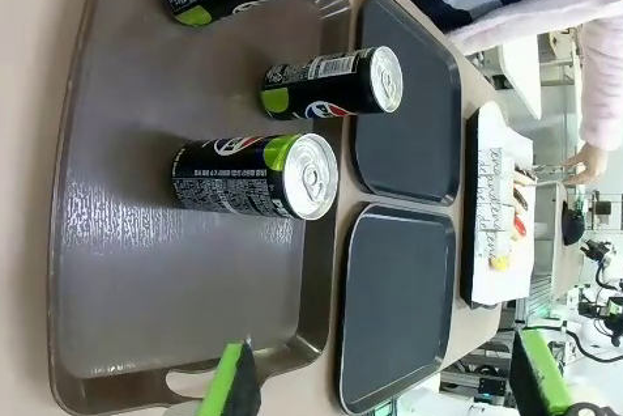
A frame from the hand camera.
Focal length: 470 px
Q1. Estimate the distance from the camera to the brown tray. Reply in plain English.
A1. The distance between the lens and the brown tray is 32.2 cm.

Q2. How far does the soda can at (355, 83) lie from the point of view of this shot? Reply in plain English.
A2. The soda can at (355, 83) sits 34.3 cm from the camera.

Q3. What is the maximum extent of the soda can at (355, 83)? Reply in plain English.
A3. The length of the soda can at (355, 83) is about 11.9 cm.

